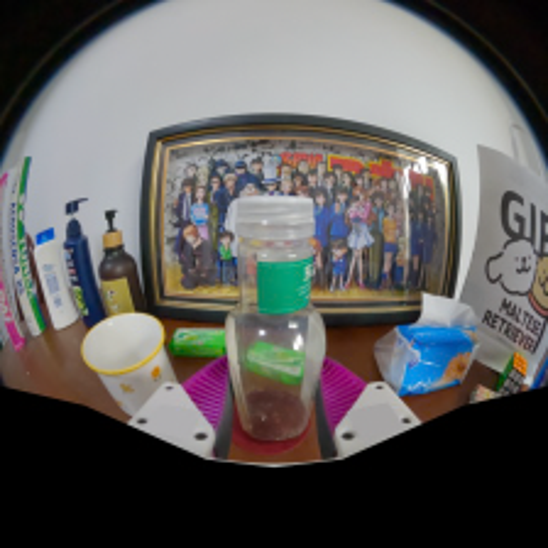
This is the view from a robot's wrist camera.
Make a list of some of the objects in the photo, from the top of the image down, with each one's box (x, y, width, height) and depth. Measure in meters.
framed picture: [142, 115, 318, 210]; 0.311 m
brown pump bottle: [98, 210, 49, 106]; 0.262 m
white paper cup: [81, 313, 95, 103]; 0.191 m
blue tissue pack: [374, 323, 103, 73]; 0.185 m
green packet: [169, 328, 56, 29]; 0.271 m

